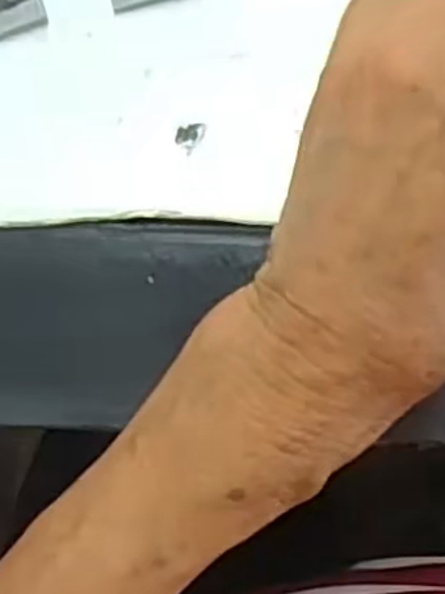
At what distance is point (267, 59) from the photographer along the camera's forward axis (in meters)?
0.241

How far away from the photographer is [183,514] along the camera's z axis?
19.7 cm

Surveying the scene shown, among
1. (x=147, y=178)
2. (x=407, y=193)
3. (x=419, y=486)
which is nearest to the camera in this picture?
(x=407, y=193)

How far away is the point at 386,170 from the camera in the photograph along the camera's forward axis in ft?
0.560

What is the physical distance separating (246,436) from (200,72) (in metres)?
0.109

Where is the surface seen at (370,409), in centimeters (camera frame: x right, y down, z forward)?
(3.2, 2.5, 18.5)

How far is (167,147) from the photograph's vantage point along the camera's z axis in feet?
0.792

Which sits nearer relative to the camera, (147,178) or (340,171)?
(340,171)

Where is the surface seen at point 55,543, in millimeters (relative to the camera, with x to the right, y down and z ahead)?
(-42, 63, 214)

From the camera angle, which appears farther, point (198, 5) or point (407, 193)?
point (198, 5)

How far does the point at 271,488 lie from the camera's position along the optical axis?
7.55 inches

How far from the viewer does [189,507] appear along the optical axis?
7.76 inches

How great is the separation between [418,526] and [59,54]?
0.734ft

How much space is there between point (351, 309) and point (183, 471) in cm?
5.8

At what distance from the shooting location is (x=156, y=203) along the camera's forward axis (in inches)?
9.12

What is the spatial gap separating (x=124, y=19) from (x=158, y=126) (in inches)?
1.27

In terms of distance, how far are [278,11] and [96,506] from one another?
0.144m

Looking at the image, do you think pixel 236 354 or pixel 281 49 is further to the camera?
pixel 281 49

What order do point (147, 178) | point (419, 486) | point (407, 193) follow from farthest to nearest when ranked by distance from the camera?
point (419, 486)
point (147, 178)
point (407, 193)

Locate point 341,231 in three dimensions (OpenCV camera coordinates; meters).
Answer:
(0.025, -0.014, 0.179)

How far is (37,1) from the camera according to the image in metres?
0.245

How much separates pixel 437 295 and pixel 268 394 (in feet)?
0.142

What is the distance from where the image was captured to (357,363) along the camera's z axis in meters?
0.180
